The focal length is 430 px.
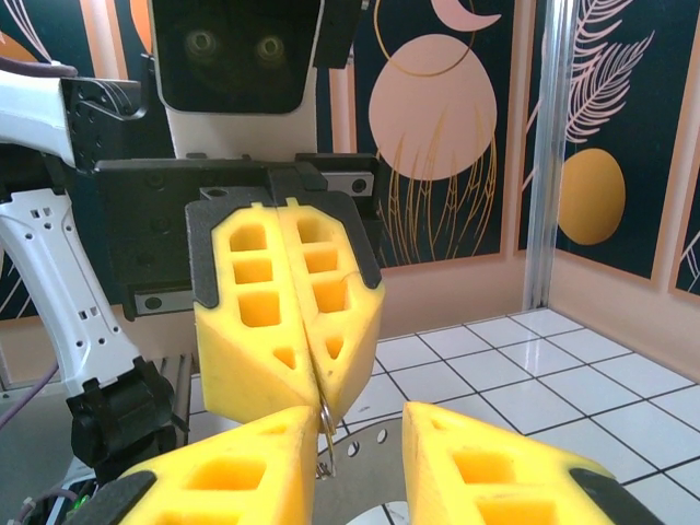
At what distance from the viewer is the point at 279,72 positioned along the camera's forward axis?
12.4cm

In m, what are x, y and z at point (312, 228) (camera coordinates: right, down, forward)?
(-0.011, -0.012, 0.131)

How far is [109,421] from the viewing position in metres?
0.395

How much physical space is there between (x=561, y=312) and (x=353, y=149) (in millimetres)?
539

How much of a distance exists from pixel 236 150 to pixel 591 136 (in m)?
0.811

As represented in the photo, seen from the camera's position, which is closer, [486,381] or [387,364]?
[486,381]

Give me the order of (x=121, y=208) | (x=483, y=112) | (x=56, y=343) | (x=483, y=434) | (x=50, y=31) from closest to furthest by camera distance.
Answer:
(x=483, y=434)
(x=121, y=208)
(x=56, y=343)
(x=50, y=31)
(x=483, y=112)

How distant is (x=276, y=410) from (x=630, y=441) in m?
0.569

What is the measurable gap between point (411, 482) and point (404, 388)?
578mm

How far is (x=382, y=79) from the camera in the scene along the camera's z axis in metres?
0.742

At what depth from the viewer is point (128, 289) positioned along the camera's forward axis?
0.153 m

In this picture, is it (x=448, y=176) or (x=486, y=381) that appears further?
(x=448, y=176)

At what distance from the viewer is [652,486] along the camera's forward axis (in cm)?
44.8

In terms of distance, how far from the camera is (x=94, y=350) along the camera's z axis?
1.327ft

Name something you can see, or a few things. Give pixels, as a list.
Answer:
- keyring (328,431)

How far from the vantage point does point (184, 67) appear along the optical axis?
114mm

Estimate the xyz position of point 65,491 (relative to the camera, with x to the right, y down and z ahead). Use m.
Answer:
(-0.315, 0.248, 0.473)

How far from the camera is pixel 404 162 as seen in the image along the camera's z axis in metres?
0.796
